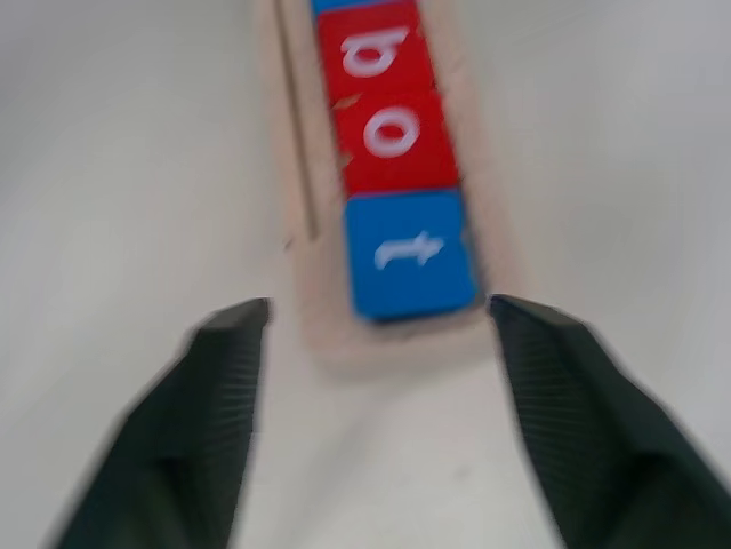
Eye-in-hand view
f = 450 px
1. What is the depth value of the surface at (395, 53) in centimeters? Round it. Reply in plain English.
In camera coordinates, the surface at (395, 53) has a depth of 13 cm.
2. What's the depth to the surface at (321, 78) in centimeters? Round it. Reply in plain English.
The distance from the camera to the surface at (321, 78) is 14 cm.
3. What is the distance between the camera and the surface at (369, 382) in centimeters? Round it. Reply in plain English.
From the viewpoint of this photo, the surface at (369, 382) is 13 cm away.
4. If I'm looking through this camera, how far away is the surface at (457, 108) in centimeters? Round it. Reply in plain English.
The distance from the camera to the surface at (457, 108) is 14 cm.
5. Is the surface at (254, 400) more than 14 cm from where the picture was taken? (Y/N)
N
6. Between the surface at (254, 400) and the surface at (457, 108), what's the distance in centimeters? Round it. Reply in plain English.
The Euclidean distance from the surface at (254, 400) to the surface at (457, 108) measures 11 cm.
